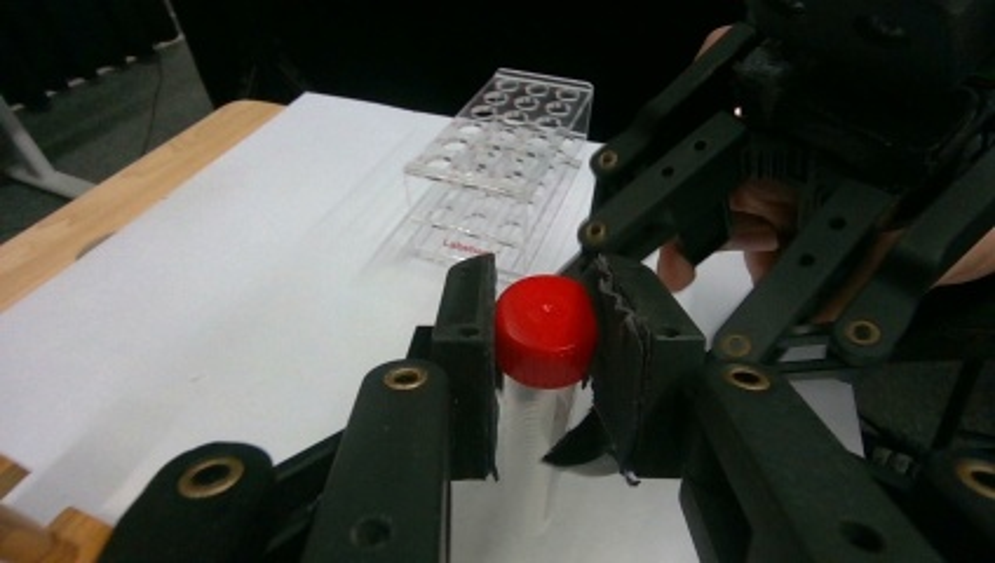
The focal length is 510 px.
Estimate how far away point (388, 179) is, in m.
0.425
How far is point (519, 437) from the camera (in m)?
0.109
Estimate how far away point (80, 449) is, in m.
0.254
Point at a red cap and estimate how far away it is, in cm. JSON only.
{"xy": [543, 315], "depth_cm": 8.7}
